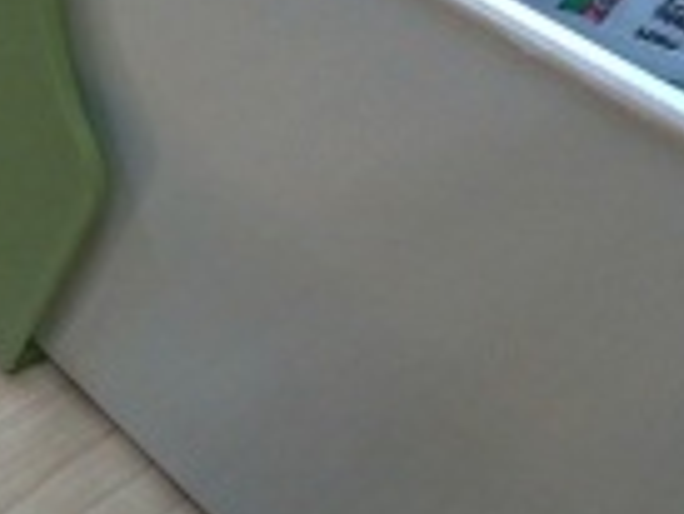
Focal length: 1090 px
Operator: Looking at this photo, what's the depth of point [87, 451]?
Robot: I'd estimate 186 mm.
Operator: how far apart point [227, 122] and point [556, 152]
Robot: Just about 38 mm.
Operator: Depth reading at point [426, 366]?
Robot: Approximately 108 mm.
